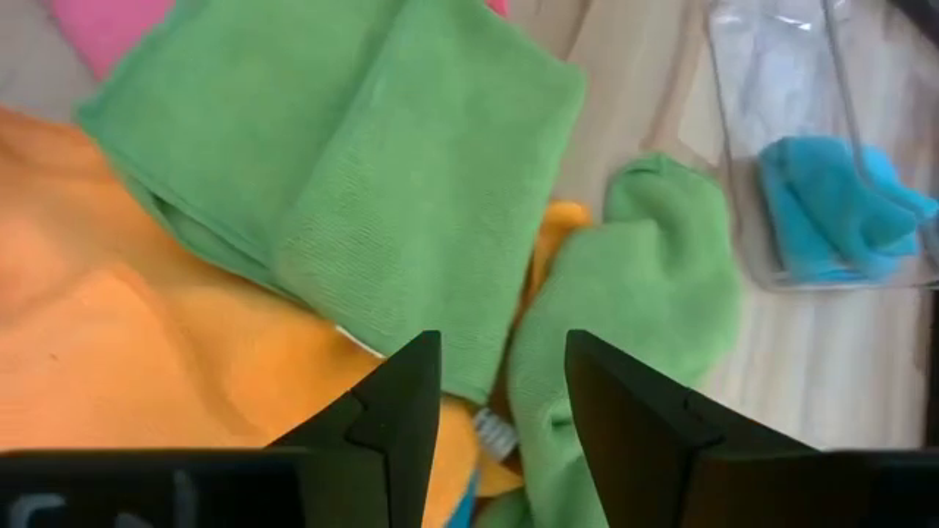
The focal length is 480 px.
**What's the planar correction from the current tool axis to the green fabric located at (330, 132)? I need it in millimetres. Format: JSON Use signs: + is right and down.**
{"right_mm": -71, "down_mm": -37}

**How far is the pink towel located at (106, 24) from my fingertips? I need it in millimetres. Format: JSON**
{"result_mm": 221}

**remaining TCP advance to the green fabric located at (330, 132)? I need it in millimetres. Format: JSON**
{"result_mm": 124}

